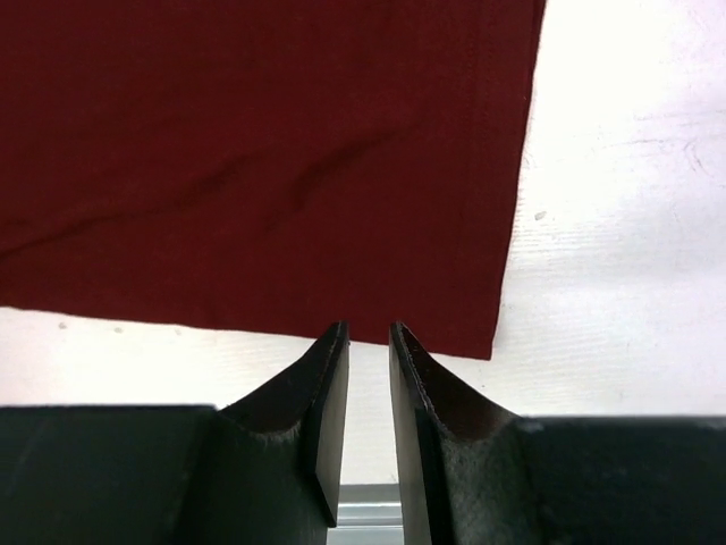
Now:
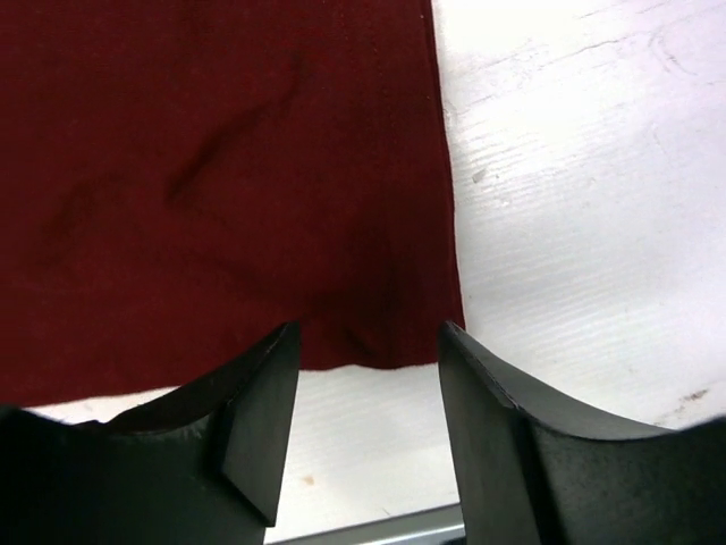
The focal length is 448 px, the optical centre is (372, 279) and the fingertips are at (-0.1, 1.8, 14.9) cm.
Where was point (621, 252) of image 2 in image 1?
[632, 297]
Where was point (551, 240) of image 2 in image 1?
[582, 277]
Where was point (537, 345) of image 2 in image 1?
[551, 358]
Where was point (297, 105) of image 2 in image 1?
[418, 136]
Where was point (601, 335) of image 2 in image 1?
[604, 361]
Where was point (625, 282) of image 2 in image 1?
[631, 321]
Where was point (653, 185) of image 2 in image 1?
[667, 251]
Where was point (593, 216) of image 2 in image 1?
[618, 265]
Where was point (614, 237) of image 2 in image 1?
[630, 285]
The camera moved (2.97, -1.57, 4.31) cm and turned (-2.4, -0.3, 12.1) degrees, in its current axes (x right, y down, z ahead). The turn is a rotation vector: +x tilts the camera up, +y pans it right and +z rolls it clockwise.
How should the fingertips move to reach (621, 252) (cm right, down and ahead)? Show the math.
In image 1: (632, 297)
Lens distortion: small
Without the rotation = (632, 297) rotated by (2.4, 0.3, -12.1) degrees = (632, 223)
Disparity in y = 223 - 252 = -29 px
Pixels from centre = 223 - 279 = -56 px
Depth = (focal length * move down - pixels from centre * move ahead) / disparity = (448 * (-1.57) - (-56) * 4.31) / (-29) = (-703.36 - (-241.36)) / (-29) = -462 / (-29) = 15.9 cm
Right of the camera = (x - centre x) * depth / focal length = (621 - 372) * 15.9 / 448 = 8.8 cm
Down from the camera = (y - centre y) * depth / focal length = (252 - 279) * 15.9 / 448 = -1.0 cm
Offset = (right, down, depth) - fingertips = (8.8, -1.0, 15.9) - (-0.1, 1.8, 14.9) = (8.9, -2.8, 1.0) cm
Between the fingers? no
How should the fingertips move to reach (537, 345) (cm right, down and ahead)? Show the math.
In image 1: (551, 358)
Lens distortion: small
Without the rotation = (551, 358) rotated by (2.4, 0.3, -12.1) degrees = (563, 300)
Disparity in y = 300 - 345 = -45 px
Pixels from centre = 300 - 279 = 21 px
Depth = (focal length * move down - pixels from centre * move ahead) / disparity = (448 * (-1.57) - 21 * 4.31) / (-45) = (-703.36 - 90.51) / (-45) = -793.87 / (-45) = 17.6 cm
Right of the camera = (x - centre x) * depth / focal length = (537 - 372) * 17.6 / 448 = 6.5 cm
Down from the camera = (y - centre y) * depth / focal length = (345 - 279) * 17.6 / 448 = 2.6 cm
Offset = (right, down, depth) - fingertips = (6.5, 2.6, 17.6) - (-0.1, 1.8, 14.9) = (6.6, 0.8, 2.7) cm
Between the fingers? no
